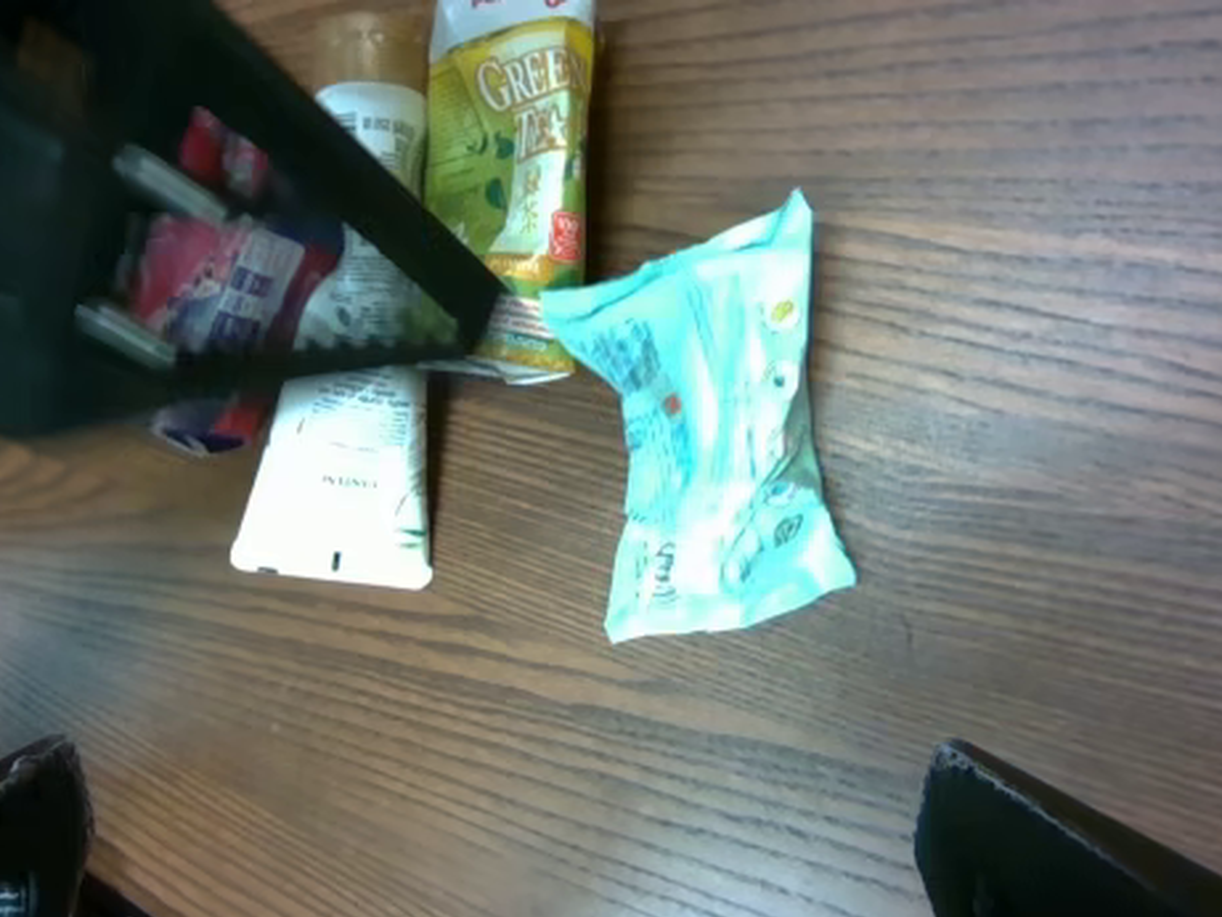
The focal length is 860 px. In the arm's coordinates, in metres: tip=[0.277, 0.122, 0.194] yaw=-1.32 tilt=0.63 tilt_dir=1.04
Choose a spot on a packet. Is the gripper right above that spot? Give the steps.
Packet: at (685, 329)
Spot straight below the gripper: (786, 587)
Offset right in the picture ≈ -0.026 m
Offset up in the picture ≈ 0.077 m
Picture right, in the arm's axes = (cos(yaw), sin(yaw)) = (cos(-1.32), sin(-1.32)) = (0.248, -0.969)
Picture up, in the arm's axes = (-sin(yaw), cos(yaw)) = (0.969, 0.248)
Move = offset right * picture right + offset up * picture up = -0.026 * (0.248, -0.969) + 0.077 * (0.969, 0.248) = (0.068, 0.044) m
New position = tip + move = (0.277, 0.122) + (0.068, 0.044) = (0.345, 0.166) m
Length of the move = sqrt(0.068^2 + 0.044^2) = 0.081 m
Lined up (within 0.02 m)? 0.081 >= 0.02, so no
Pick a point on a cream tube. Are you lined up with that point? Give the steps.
Cream tube: at (337, 520)
Spot straight below the gripper: (786, 587)
Offset right in the picture ≈ -0.163 m
Offset up in the picture ≈ 0.015 m
Picture right, in the arm's axes = (cos(yaw), sin(yaw)) = (cos(-1.32), sin(-1.32)) = (0.248, -0.969)
Picture up, in the arm's axes = (-sin(yaw), cos(yaw)) = (0.969, 0.248)
Move = offset right * picture right + offset up * picture up = -0.163 * (0.248, -0.969) + 0.015 * (0.969, 0.248) = (-0.026, 0.162) m
New position = tip + move = (0.277, 0.122) + (-0.026, 0.162) = (0.251, 0.284) m
Length of the move = sqrt((-0.026)^2 + 0.162^2) = 0.164 m
Lined up (within 0.02 m)? 0.164 >= 0.02, so no
